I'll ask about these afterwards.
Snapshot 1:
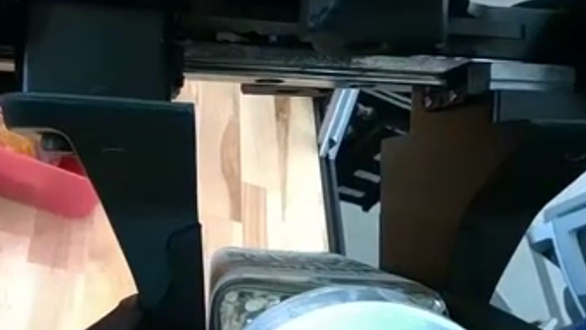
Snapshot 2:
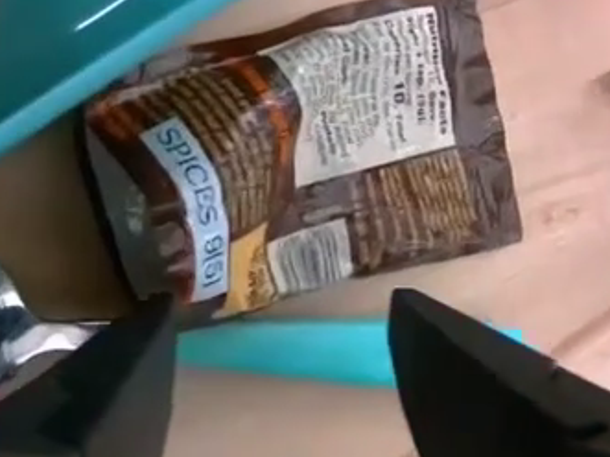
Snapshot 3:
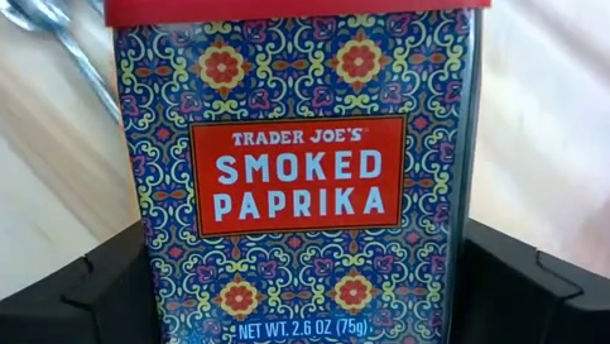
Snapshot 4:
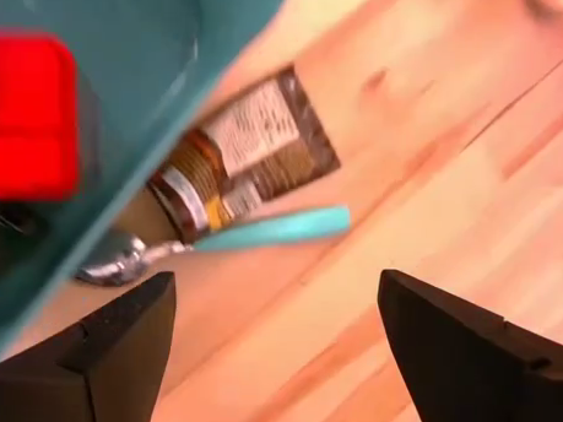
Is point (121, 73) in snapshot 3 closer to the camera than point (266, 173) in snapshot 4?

yes

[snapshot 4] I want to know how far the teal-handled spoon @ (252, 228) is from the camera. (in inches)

10.2

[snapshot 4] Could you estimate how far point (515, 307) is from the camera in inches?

13.5

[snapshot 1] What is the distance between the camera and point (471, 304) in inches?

3.9

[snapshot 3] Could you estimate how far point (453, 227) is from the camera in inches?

3.0

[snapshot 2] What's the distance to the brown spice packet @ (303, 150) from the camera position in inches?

5.5

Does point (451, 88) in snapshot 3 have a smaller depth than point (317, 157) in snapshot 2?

yes

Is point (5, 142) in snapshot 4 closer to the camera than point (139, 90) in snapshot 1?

no

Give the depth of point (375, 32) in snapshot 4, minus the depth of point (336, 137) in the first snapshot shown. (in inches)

-13.6

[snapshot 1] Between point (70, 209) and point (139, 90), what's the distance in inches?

13.9

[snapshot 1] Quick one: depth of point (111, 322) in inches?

3.4

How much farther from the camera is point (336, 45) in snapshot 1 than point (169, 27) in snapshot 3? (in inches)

1.2

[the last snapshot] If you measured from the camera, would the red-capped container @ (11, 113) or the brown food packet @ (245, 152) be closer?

red-capped container

